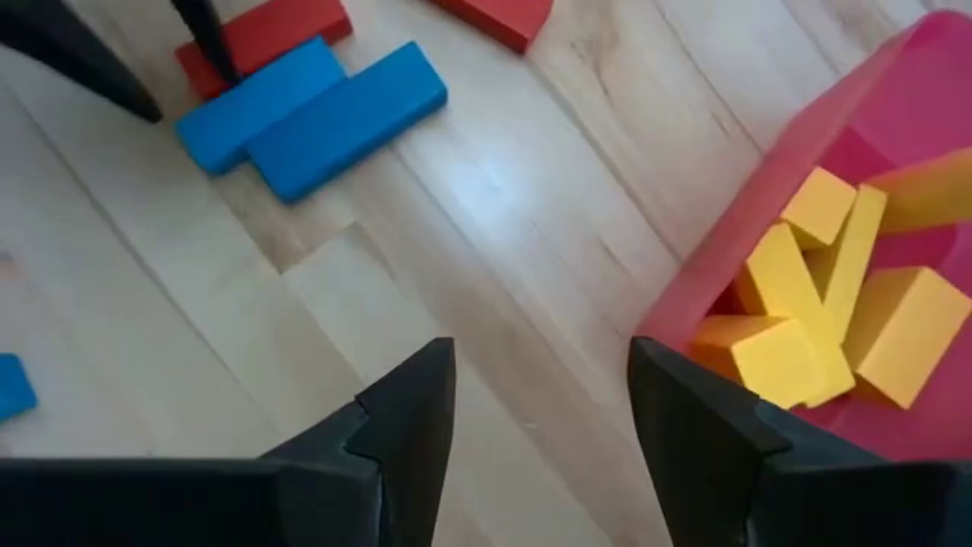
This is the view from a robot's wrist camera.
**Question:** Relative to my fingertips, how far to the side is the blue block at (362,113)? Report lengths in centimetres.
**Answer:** 7.0 to the left

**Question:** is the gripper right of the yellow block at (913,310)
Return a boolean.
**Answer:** False

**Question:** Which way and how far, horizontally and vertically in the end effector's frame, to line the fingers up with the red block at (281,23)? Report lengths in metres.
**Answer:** 0.107 to the left / 0.084 up

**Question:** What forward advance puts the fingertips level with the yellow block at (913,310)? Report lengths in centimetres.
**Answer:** 10.5

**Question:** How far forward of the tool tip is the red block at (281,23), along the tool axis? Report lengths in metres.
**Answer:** 0.151

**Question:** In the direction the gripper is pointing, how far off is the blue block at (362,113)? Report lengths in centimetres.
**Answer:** 13.7

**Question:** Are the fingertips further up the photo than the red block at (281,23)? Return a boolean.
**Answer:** False

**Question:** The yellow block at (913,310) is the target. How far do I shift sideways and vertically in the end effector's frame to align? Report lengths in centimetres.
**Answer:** 17.7 to the right / 3.6 down

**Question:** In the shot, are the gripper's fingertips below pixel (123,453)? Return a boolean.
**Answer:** False

